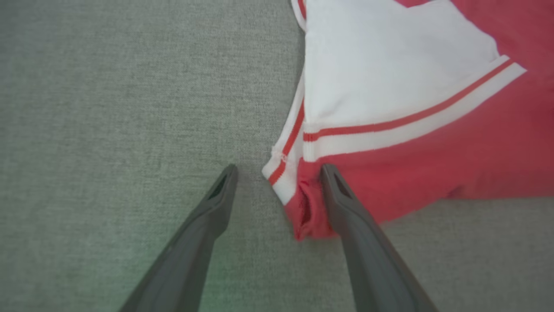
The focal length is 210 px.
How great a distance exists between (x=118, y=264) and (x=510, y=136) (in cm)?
22.4

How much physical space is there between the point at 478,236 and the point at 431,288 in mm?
41

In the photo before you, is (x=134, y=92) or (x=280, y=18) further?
(x=280, y=18)

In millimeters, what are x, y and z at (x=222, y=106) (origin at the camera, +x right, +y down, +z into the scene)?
(-29, -31, 109)

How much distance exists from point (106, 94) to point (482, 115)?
0.707 ft

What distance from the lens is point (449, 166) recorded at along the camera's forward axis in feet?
0.365

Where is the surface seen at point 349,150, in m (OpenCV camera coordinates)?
(0.038, -0.008, 0.110)

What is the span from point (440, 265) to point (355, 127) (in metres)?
0.084

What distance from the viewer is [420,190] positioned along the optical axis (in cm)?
10.7

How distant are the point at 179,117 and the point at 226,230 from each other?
0.201ft

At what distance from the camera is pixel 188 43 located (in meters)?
0.118

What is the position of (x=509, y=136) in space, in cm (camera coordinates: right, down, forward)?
(14.1, -1.8, 12.0)

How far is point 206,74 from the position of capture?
0.370 ft

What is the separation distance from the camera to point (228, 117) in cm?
10.8

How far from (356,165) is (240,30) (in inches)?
4.13

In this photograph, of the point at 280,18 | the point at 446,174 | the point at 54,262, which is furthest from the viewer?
the point at 280,18

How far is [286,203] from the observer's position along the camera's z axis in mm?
100

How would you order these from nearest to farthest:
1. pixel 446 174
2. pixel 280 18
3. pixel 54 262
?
pixel 54 262
pixel 446 174
pixel 280 18

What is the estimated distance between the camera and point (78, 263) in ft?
0.286

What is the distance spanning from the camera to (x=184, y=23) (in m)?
0.122

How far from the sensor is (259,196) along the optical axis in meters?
0.101

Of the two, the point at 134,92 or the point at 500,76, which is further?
the point at 500,76
